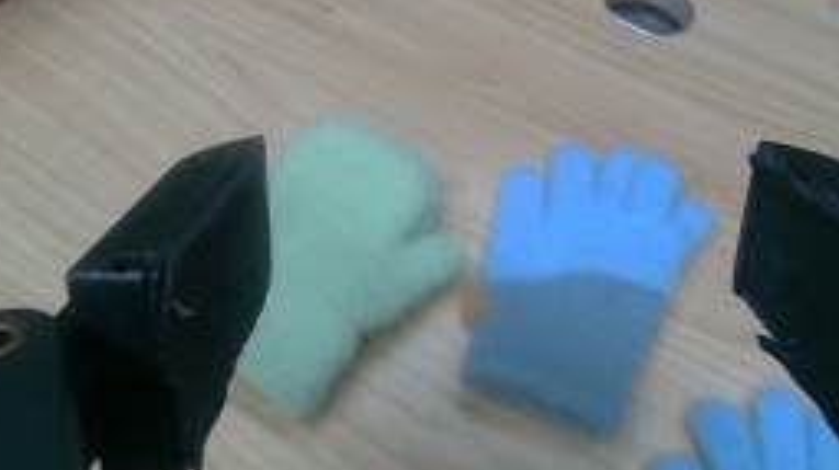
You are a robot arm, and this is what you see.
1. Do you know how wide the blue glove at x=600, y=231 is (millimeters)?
69 mm
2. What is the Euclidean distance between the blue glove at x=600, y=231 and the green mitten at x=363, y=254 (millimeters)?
96 mm
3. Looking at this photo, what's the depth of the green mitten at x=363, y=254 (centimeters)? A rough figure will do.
27 cm
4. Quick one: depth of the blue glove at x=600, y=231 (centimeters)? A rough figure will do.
29 cm
